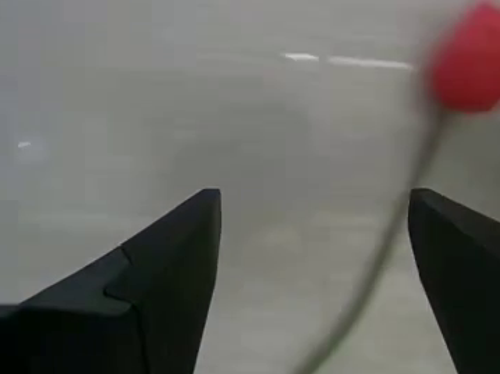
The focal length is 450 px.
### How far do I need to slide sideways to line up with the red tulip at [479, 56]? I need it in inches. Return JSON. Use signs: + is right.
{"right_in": 2.7}

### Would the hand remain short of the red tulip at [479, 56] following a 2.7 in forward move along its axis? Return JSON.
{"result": true}

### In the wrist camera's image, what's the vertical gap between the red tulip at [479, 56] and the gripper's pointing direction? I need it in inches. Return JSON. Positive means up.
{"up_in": 0.8}

